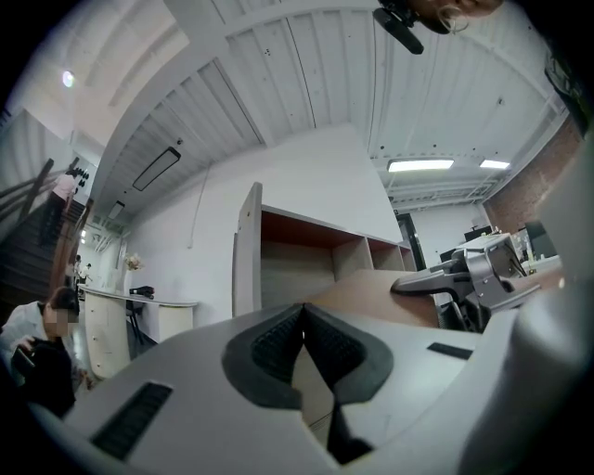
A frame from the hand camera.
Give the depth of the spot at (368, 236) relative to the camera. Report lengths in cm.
38.9
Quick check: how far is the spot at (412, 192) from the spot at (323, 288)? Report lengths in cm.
335.3
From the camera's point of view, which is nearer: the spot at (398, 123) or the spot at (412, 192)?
spot at (398, 123)
